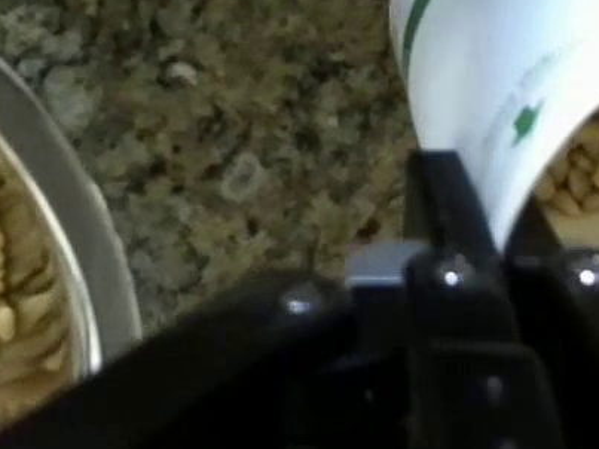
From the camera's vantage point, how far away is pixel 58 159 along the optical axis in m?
0.208

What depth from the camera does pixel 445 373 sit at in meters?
0.103

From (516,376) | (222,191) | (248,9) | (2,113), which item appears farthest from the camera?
(222,191)

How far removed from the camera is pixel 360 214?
324mm

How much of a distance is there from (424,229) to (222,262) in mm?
172

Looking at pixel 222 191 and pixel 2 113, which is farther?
pixel 222 191

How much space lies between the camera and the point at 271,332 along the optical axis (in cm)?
11.6

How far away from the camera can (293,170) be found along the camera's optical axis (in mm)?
310

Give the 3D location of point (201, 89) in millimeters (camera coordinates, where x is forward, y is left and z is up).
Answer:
(289, 26, 36)

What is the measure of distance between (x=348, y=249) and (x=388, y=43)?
0.066m

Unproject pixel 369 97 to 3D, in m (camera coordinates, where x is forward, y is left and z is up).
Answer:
(0.304, -0.019, 0.036)

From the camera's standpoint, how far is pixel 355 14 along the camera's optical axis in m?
0.289

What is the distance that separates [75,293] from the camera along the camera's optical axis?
226 millimetres

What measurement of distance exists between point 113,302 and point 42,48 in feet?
0.257

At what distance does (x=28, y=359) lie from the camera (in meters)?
0.268

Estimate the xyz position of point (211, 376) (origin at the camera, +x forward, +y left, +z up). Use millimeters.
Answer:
(108, 9, -15)

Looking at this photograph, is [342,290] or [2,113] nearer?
[342,290]

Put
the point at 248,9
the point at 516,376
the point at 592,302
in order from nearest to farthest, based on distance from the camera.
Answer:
the point at 516,376 → the point at 592,302 → the point at 248,9

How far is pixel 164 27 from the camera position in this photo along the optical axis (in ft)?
0.907

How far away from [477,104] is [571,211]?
0.249ft

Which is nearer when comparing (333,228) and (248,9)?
(248,9)

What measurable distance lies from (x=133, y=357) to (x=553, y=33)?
78 mm

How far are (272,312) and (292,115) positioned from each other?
18.6 cm
